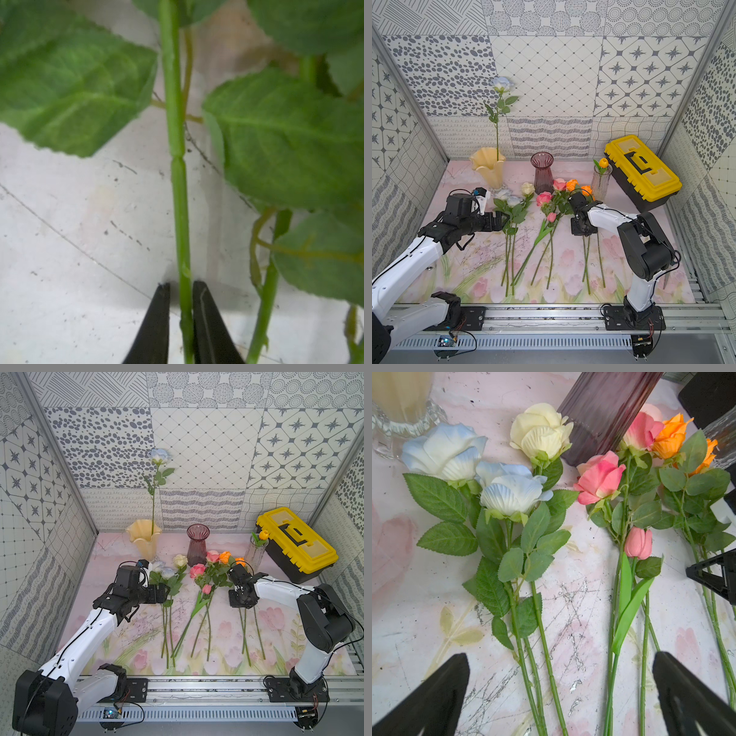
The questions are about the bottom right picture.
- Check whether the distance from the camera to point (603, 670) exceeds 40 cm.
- No
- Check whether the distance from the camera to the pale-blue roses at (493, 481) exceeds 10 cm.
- Yes
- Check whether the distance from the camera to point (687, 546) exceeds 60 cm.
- No
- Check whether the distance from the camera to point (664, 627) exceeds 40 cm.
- No
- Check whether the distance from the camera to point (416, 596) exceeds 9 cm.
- Yes
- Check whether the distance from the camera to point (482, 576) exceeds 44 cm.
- No
